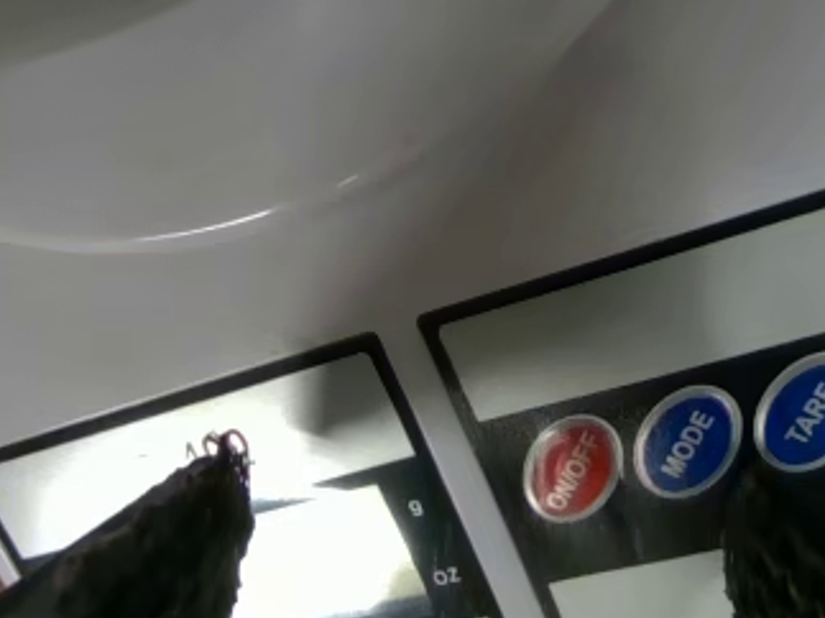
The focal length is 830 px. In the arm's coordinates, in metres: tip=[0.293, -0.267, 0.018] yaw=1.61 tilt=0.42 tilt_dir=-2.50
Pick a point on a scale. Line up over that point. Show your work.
Scale: pixel (764, 251)
Where the gripper would land: (508, 483)
Error right in the image ≈ 0.029 m
Error up in the image ≈ 0.031 m
Image right, in the arm's axes = (cos(yaw), sin(yaw)) = (cos(1.61), sin(1.61)) = (-0.039, 0.999)
Image up, in the arm's axes = (-sin(yaw), cos(yaw)) = (-0.999, -0.039)
Move = error right * image right + error up * image up = 0.029 * (-0.039, 0.999) + 0.031 * (-0.999, -0.039) = (-0.032, 0.028) m
Goal = tip + move = (0.293, -0.267) + (-0.032, 0.028) = (0.261, -0.239) m
Length of the move = sqrt((-0.032)^2 + 0.028^2) = 0.043 m
Lined up already (within 0.02 m)? 0.043 >= 0.02, so no
